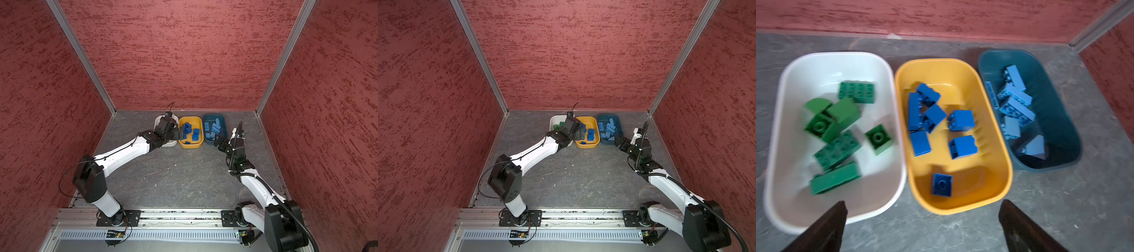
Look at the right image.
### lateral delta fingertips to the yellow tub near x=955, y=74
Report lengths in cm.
right 7.3 centimeters

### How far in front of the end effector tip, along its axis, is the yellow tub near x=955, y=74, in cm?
~27.7 centimeters

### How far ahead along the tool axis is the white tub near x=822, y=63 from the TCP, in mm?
~225 millimeters

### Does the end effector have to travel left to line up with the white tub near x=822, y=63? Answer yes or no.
yes

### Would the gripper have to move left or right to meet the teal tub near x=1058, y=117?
right

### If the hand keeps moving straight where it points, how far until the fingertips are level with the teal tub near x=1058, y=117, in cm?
~22.8 centimeters

